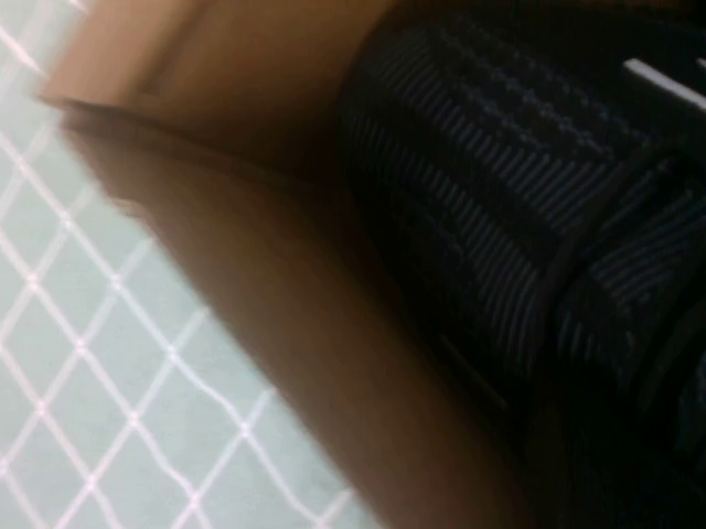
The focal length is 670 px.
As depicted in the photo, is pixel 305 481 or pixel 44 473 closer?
pixel 305 481

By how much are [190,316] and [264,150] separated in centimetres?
11.5

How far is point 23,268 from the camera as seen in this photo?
0.368 meters

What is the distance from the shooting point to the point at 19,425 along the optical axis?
14.09 inches

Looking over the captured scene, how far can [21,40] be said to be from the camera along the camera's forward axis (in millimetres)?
377

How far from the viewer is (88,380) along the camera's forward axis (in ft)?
1.103

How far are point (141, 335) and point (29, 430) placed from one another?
0.093 metres

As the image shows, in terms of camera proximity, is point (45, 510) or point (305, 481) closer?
point (305, 481)

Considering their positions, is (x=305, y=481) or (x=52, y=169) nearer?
(x=305, y=481)

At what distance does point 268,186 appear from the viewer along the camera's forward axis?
0.231 m

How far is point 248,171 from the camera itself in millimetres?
220

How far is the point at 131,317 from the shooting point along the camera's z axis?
32.6 cm

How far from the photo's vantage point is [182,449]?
0.301 m

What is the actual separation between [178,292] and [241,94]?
141 millimetres

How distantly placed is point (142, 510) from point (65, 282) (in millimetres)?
125

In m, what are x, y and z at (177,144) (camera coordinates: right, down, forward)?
(-0.049, -0.038, 0.190)

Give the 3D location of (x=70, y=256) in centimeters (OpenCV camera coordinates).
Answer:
(-14.6, -1.2, 35.2)

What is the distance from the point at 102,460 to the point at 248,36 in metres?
0.231

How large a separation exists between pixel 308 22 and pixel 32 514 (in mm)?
292

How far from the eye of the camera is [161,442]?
1.009 ft

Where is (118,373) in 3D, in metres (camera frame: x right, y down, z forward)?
(-0.113, 0.046, 0.327)
